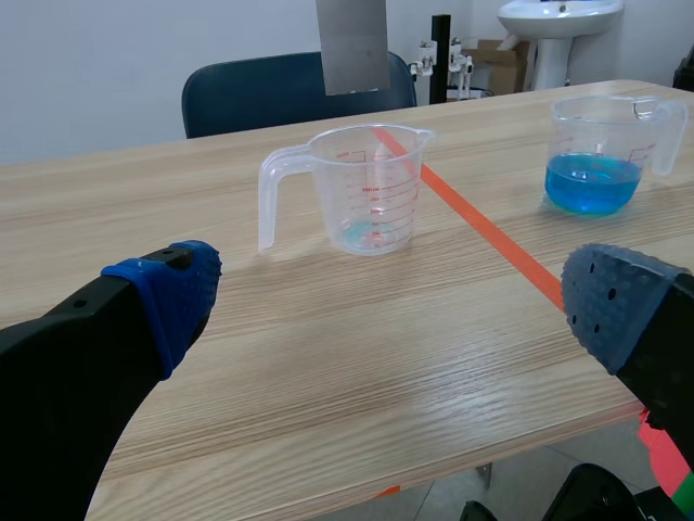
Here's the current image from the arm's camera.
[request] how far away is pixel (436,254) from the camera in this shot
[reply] 35.1 centimetres
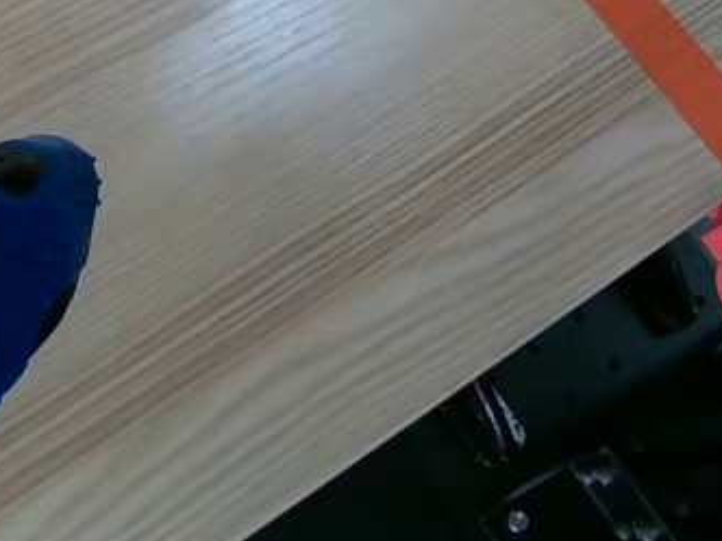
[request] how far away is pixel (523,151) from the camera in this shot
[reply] 23.7 centimetres
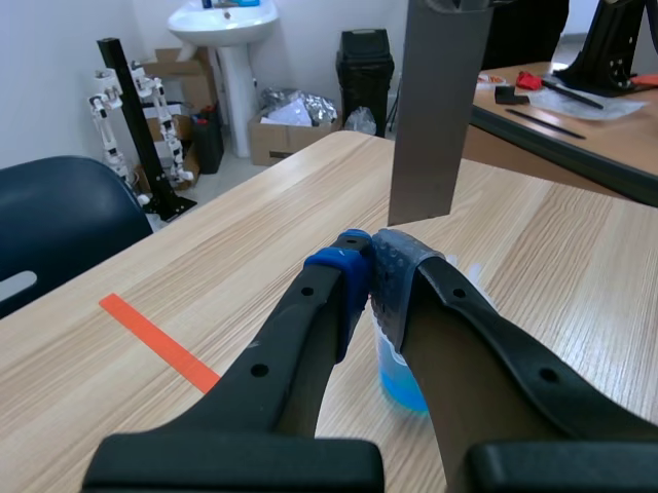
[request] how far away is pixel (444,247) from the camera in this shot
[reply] 50.3 centimetres
